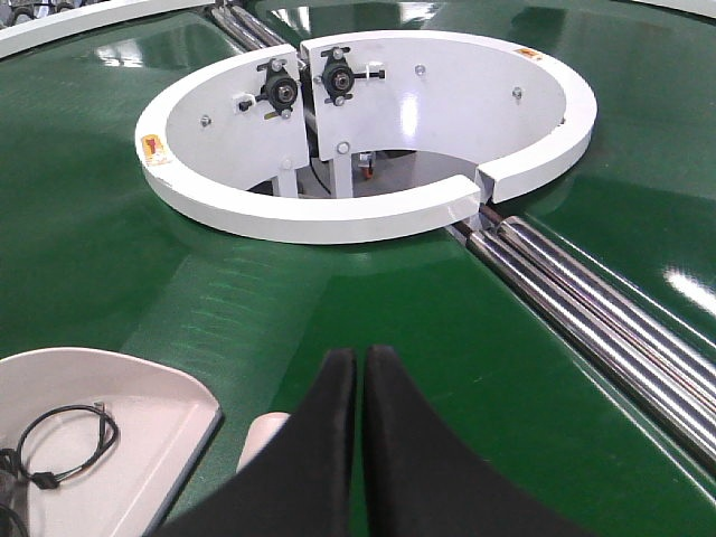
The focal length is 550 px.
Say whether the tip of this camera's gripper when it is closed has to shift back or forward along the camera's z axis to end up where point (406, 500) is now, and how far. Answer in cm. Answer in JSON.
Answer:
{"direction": "back", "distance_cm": 5.5}

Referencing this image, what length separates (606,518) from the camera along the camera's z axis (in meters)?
0.358

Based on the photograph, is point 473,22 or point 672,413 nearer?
point 672,413

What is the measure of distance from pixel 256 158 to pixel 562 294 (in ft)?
2.147

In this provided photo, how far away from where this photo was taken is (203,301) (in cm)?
53.6

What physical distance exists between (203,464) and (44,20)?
117.6 centimetres

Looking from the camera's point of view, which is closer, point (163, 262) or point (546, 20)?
point (163, 262)

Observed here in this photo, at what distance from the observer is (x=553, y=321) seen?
505 millimetres

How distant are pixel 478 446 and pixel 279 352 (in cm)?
18.2

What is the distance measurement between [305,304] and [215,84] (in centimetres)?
52.7

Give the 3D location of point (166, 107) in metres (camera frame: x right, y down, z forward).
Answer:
(-0.274, -0.207, 0.803)

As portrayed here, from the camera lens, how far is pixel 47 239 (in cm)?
63.0

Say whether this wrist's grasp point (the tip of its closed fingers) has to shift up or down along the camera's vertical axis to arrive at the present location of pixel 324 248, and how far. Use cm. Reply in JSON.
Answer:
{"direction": "up", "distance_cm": 3.3}

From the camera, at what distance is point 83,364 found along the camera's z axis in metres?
0.430

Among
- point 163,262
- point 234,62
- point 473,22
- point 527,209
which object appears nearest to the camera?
point 163,262

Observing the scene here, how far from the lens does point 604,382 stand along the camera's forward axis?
443 millimetres

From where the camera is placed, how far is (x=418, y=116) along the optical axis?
108.1 cm

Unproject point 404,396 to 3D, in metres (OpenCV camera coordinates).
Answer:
(0.009, 0.026, 0.098)

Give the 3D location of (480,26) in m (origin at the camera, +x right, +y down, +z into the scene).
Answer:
(0.263, -0.478, 1.179)

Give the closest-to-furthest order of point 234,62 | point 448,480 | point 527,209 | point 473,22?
point 448,480 → point 527,209 → point 234,62 → point 473,22

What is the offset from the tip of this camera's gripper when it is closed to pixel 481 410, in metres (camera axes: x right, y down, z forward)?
(0.096, 0.092, 0.307)

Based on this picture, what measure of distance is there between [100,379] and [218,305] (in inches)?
4.92

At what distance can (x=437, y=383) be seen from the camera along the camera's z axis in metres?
0.449

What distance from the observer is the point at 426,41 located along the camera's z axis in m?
1.010

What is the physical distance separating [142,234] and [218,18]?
2.805 ft

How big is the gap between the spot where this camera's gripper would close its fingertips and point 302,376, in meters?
0.351

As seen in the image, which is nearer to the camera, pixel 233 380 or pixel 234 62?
pixel 233 380
